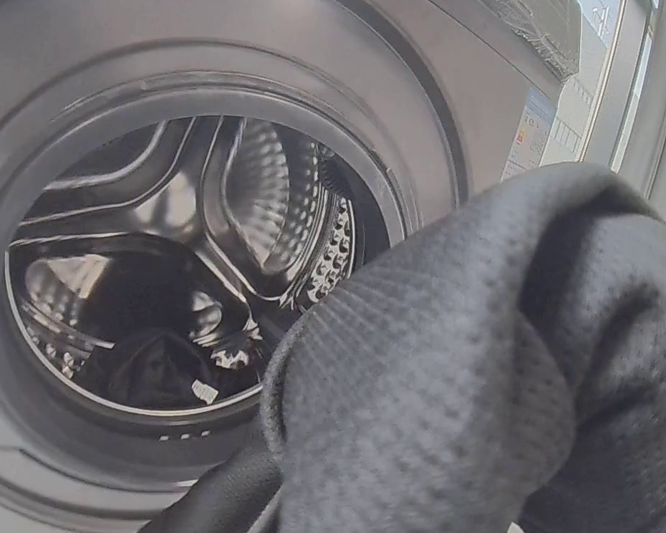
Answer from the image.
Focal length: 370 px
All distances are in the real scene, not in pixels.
Prompt: Please give distance of pixel (x=187, y=178) from pixel (x=114, y=78).
Response: 12.6 inches

Prompt: Pixel (x=393, y=56) vs pixel (x=114, y=78): how much deeper into the scene is the first?
Response: 2.5 inches

Prompt: checking depth order, pixel (x=408, y=110) or pixel (x=248, y=348) nearer the camera?
Response: pixel (x=408, y=110)

Prompt: Depth estimate for pixel (x=195, y=33), please.
Response: 6.4 inches

Prompt: Quick one: depth of pixel (x=187, y=178)?
Response: 18.2 inches

